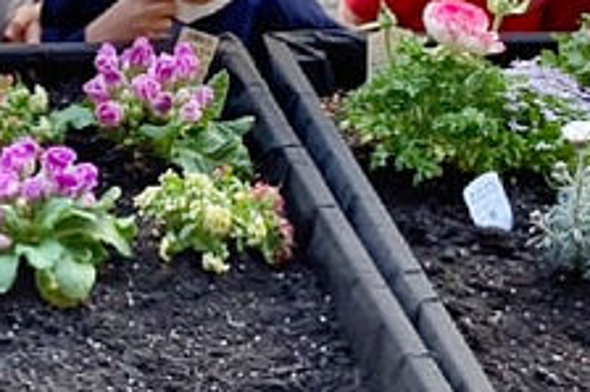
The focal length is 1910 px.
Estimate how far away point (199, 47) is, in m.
2.648
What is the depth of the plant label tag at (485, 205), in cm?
246.1
